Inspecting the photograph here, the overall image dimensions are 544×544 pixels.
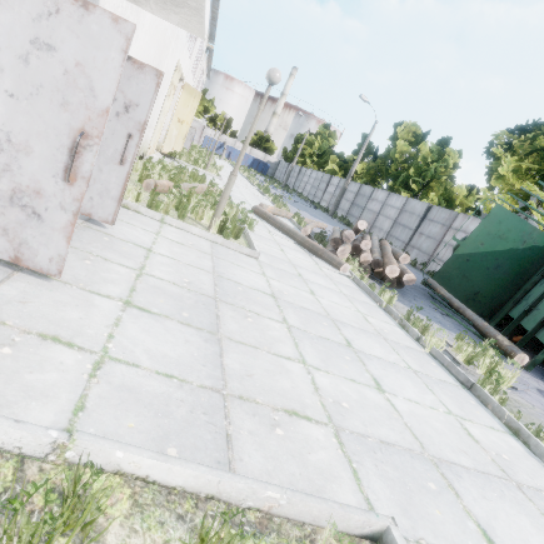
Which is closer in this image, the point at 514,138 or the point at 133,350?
the point at 133,350

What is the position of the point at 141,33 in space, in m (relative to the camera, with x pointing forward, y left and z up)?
(8.44, 2.79, 5.04)

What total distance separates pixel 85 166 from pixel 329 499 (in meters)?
3.03

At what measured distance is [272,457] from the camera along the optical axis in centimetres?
271

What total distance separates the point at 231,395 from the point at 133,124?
394cm

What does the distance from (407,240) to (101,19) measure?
26.5 metres

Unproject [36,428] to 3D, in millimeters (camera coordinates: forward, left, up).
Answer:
(1865, 1169, -776)

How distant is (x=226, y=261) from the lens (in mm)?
6938

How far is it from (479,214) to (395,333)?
30284 millimetres

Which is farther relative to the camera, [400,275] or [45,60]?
[400,275]

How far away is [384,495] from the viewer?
2882 mm

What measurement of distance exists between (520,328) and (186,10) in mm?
12199

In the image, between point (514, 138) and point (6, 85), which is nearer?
point (6, 85)

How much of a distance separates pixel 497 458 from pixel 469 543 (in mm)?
1812

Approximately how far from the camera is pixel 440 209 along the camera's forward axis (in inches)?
1012

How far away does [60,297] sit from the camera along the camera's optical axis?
3387 millimetres

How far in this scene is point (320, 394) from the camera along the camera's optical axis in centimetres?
389

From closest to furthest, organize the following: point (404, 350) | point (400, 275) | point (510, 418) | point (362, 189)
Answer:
point (510, 418)
point (404, 350)
point (400, 275)
point (362, 189)

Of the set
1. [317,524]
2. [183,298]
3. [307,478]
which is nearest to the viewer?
[317,524]

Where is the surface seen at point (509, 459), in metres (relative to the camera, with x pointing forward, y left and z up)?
(4.46, -2.52, -2.02)

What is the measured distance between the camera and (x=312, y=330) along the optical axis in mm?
5530

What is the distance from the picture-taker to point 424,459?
363 cm

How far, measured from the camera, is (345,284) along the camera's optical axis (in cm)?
975
